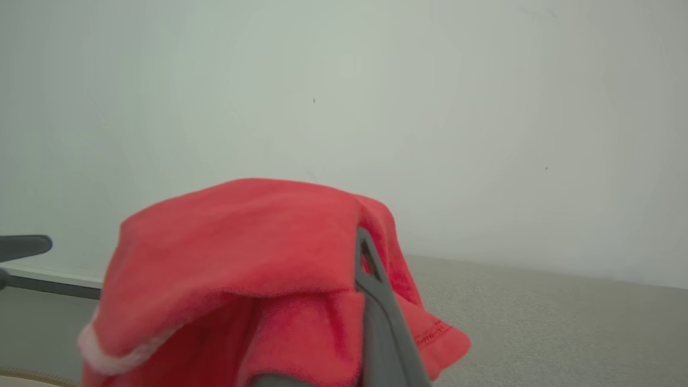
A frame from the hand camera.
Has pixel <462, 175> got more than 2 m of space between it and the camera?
nope
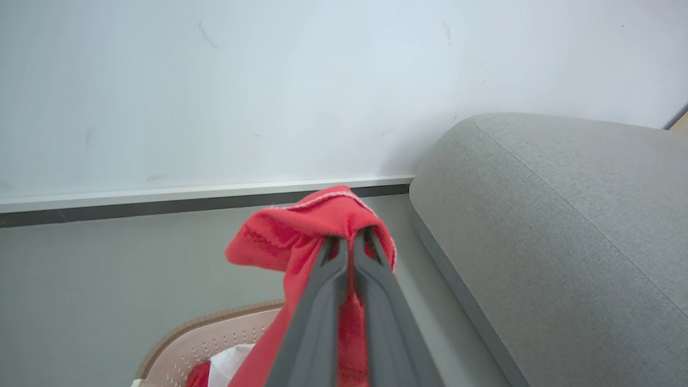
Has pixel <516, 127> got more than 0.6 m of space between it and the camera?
nope
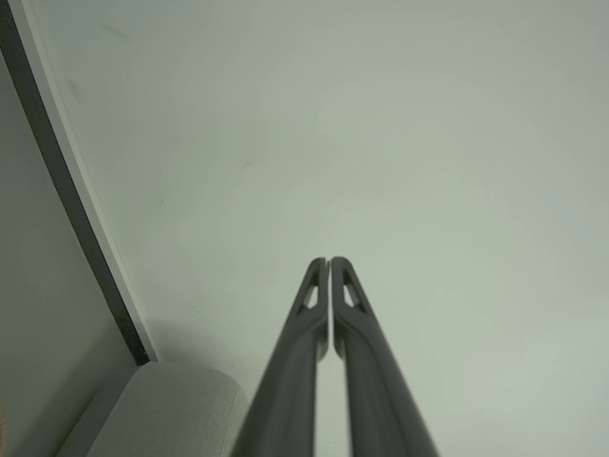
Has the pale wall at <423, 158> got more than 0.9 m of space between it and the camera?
nope
